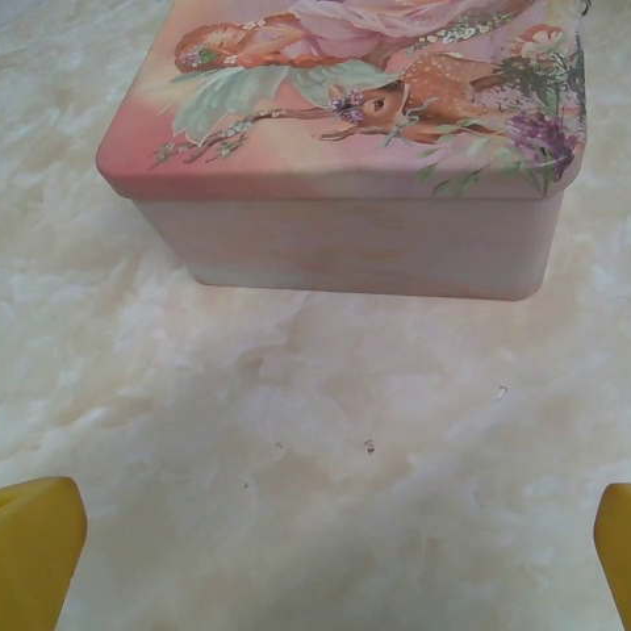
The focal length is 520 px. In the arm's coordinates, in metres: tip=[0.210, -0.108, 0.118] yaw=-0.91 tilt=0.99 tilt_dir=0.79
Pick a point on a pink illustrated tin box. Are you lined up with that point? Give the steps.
Pink illustrated tin box: pixel (356, 243)
Spot straight below the gripper: (398, 563)
Error right in the image ≈ -0.006 m
Error up in the image ≈ 0.114 m
Image right, in the arm's axes = (cos(yaw), sin(yaw)) = (cos(-0.91), sin(-0.91)) = (0.614, -0.790)
Image up, in the arm's axes = (-sin(yaw), cos(yaw)) = (0.790, 0.614)
Move = error right · image right + error up · image up = -0.006 · (0.614, -0.790) + 0.114 · (0.790, 0.614) = (0.086, 0.075) m
Target = tip + move = (0.210, -0.108) + (0.086, 0.075) = (0.296, -0.033) m
Distance to move = √(0.086² + 0.075²) = 0.114 m
Lined up (within 0.02 m)? 0.114 ≥ 0.02, so no
